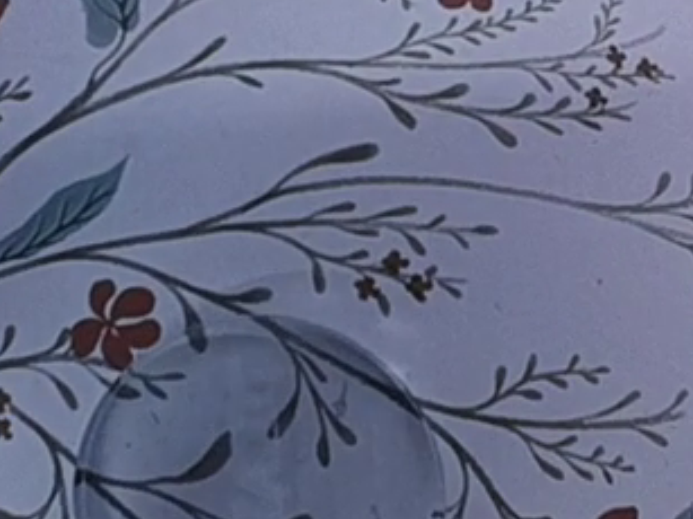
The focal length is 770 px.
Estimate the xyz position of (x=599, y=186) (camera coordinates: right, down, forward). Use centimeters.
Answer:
(4.6, -1.4, 13.5)

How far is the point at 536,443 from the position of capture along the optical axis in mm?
127

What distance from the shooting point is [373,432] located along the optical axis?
0.405ft

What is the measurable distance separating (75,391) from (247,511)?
3.6 cm

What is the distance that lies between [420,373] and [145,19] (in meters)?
0.082

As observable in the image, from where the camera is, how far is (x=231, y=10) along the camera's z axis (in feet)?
0.451

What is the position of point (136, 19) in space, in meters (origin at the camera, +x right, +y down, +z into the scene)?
(-0.039, -0.046, 0.137)

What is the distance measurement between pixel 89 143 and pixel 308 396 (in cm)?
6.0

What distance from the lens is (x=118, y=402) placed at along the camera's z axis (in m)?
0.124

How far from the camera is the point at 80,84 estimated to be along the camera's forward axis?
0.440 ft

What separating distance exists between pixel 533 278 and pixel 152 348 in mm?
67

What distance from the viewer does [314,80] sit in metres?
0.136

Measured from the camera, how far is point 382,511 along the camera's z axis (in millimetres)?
121

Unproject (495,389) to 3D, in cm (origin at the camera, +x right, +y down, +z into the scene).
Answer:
(2.5, 2.2, 12.8)

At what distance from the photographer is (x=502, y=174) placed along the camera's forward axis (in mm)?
134

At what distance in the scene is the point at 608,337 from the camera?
0.130 meters
